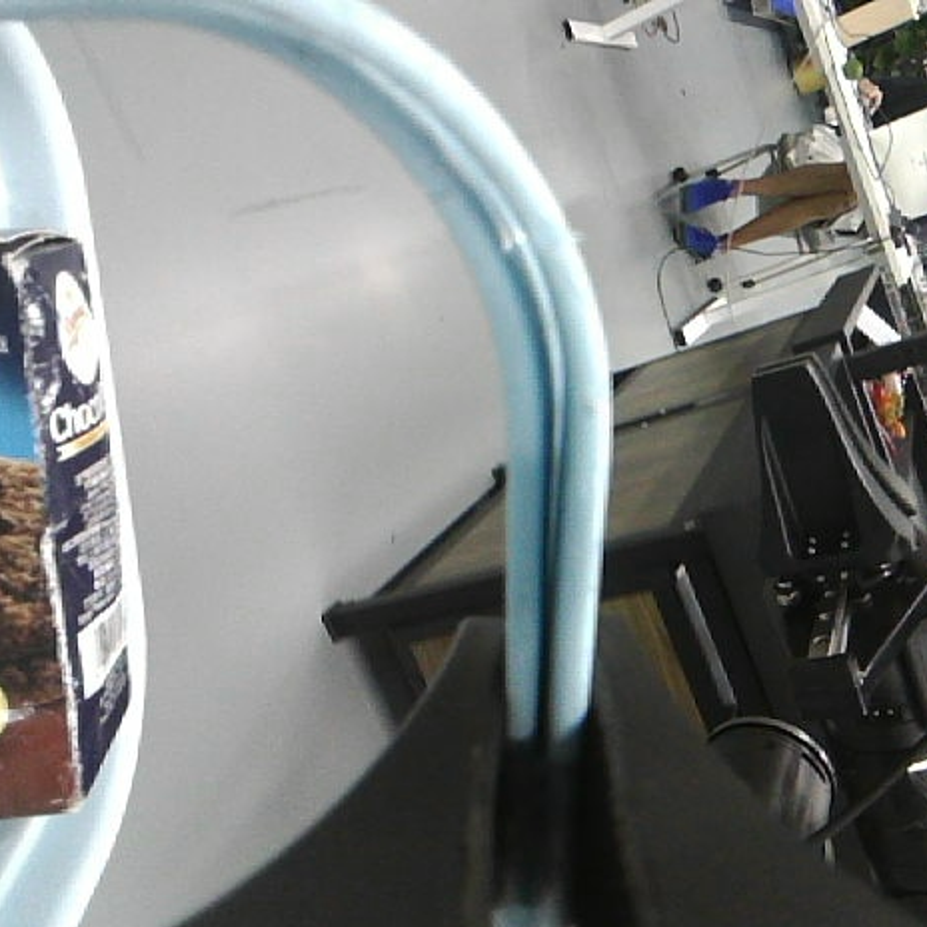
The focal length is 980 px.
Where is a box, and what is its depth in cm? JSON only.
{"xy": [32, 680], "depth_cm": 20.4}
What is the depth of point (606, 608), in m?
1.35
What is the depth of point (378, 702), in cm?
158.8
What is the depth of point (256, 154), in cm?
170.5
